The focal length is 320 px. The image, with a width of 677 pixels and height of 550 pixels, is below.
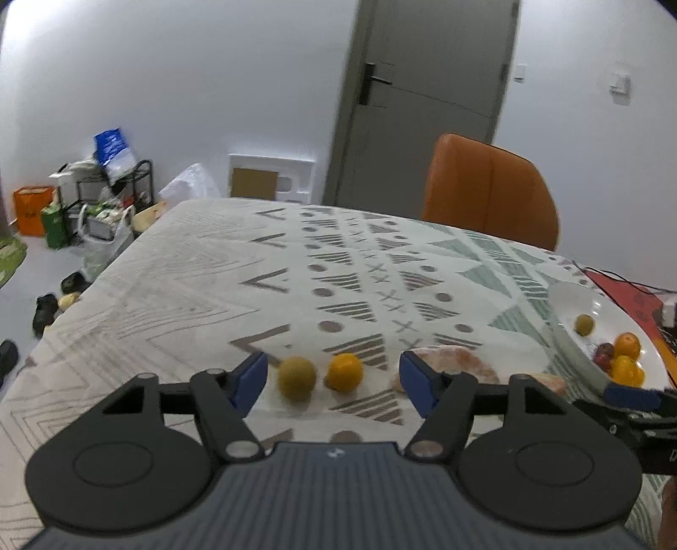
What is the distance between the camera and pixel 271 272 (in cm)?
29.5

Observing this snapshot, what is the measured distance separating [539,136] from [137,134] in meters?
2.064

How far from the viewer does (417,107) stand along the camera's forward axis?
1.413m

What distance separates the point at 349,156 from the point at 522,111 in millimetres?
967

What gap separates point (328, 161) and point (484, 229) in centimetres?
102.1

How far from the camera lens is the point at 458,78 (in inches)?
52.01

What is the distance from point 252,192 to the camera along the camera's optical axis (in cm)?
156.4

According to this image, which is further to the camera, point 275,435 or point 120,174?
point 120,174

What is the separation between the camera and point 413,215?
5.705 ft

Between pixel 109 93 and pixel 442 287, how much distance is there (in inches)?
76.40

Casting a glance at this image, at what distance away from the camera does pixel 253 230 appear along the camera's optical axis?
369 mm

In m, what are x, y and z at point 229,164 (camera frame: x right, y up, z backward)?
(-0.549, 0.609, -1.485)

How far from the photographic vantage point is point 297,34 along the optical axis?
1173 mm

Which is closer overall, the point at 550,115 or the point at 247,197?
the point at 550,115

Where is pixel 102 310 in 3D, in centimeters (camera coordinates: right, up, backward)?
(-19.1, -2.3, -20.5)

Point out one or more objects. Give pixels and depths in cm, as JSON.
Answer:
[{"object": "tablecloth", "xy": [178, 292], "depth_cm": 24.5}, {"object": "grey door", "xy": [427, 85], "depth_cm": 134.6}, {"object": "small orange", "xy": [345, 372], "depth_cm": 19.4}, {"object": "green-brown fruit", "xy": [297, 377], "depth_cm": 18.0}]

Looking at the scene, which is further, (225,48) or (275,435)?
(225,48)

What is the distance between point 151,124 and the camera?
1.334 metres
